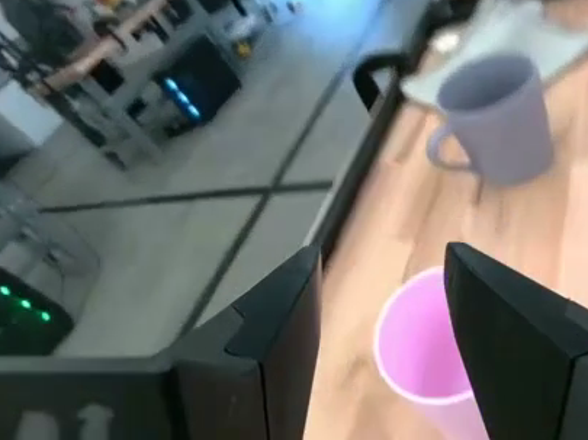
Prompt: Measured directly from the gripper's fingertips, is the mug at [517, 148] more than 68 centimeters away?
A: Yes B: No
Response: B

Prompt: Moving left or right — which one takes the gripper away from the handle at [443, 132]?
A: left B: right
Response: A

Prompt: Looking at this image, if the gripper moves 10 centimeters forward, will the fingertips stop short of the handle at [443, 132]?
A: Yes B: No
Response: A

